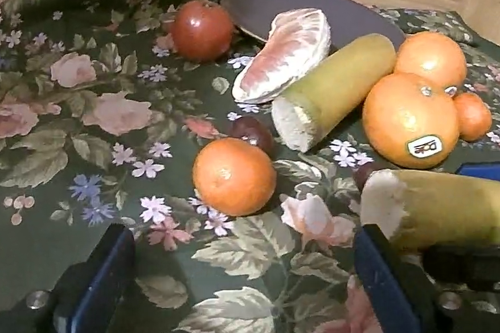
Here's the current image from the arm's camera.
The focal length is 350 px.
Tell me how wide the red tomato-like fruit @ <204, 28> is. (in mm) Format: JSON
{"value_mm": 45}
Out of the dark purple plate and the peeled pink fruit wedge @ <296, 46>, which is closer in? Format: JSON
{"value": "peeled pink fruit wedge"}
